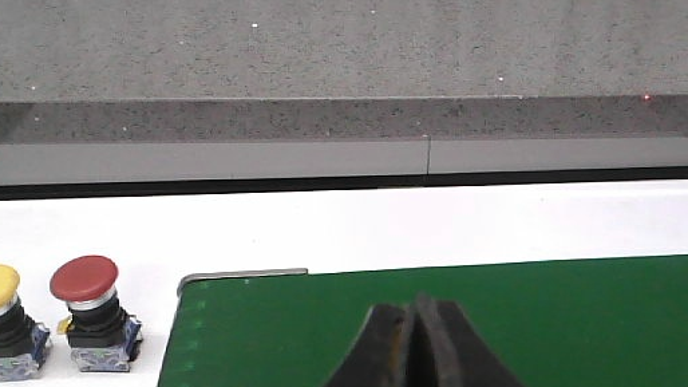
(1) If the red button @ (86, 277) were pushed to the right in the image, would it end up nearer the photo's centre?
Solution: yes
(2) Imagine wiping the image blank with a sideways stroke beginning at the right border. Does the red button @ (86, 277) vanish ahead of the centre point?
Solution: no
